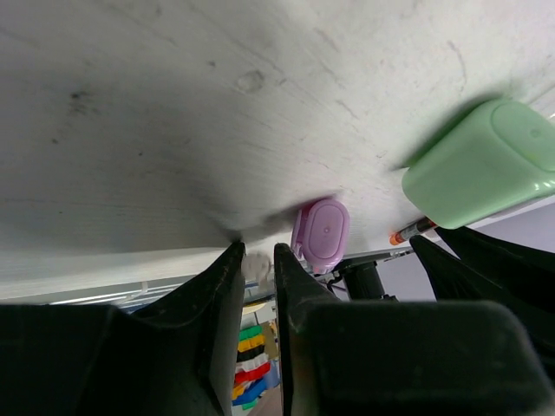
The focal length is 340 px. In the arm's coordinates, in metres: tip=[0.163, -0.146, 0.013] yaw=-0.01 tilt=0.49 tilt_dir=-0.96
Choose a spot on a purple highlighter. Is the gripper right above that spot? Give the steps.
Purple highlighter: at (318, 238)
Spot straight below the gripper: (256, 240)
Offset right in the image ≈ 0.019 m
Offset up in the image ≈ 0.038 m
Image right, in the arm's axes = (cos(yaw), sin(yaw)) = (cos(-0.01), sin(-0.01)) = (1.000, -0.010)
Image up, in the arm's axes = (-sin(yaw), cos(yaw)) = (0.010, 1.000)
Move = offset right × image right + offset up × image up = 0.019 × (1.000, -0.010) + 0.038 × (0.010, 1.000) = (0.019, 0.038) m
Target = tip + move = (0.163, -0.146) + (0.019, 0.038) = (0.182, -0.108) m
Distance to move = √(0.019² + 0.038²) = 0.042 m
Lined up (within 0.02 m)? 0.042 ≥ 0.02, so no
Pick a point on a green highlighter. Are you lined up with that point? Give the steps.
Green highlighter: at (492, 165)
Spot straight below the gripper: (256, 240)
Offset right in the image ≈ 0.053 m
Offset up in the image ≈ 0.080 m
Image right, in the arm's axes = (cos(yaw), sin(yaw)) = (cos(-0.01), sin(-0.01)) = (1.000, -0.010)
Image up, in the arm's axes = (-sin(yaw), cos(yaw)) = (0.010, 1.000)
Move = offset right × image right + offset up × image up = 0.053 × (1.000, -0.010) + 0.080 × (0.010, 1.000) = (0.054, 0.079) m
Target = tip + move = (0.163, -0.146) + (0.054, 0.079) = (0.217, -0.067) m
Distance to move = √(0.054² + 0.079²) = 0.096 m
Lined up (within 0.02 m)? 0.096 ≥ 0.02, so no
